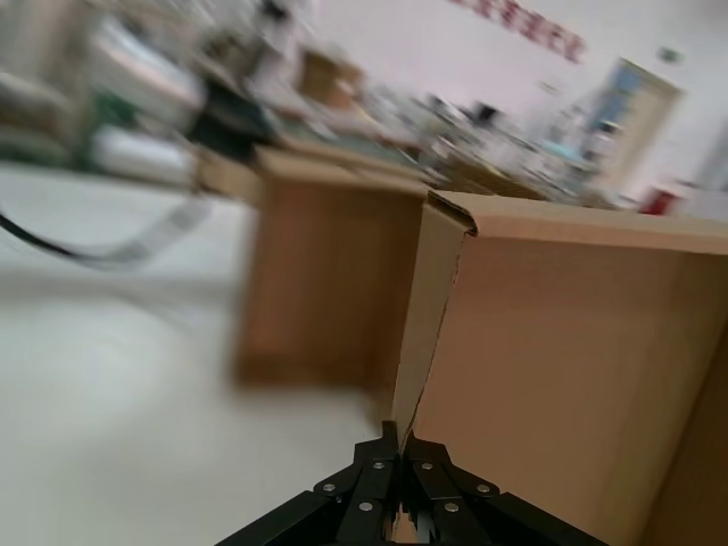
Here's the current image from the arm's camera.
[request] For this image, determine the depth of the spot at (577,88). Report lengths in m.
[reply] It's about 4.974 metres away.
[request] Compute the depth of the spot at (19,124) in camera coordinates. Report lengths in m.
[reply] Somewhere near 1.451 metres.
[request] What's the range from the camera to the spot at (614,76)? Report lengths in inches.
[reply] It's roughly 198.8 inches from the lens.
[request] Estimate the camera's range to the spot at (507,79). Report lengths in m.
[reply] 4.670 metres from the camera.
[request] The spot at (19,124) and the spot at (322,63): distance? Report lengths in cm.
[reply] ~148.4 centimetres
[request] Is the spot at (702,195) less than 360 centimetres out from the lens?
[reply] No
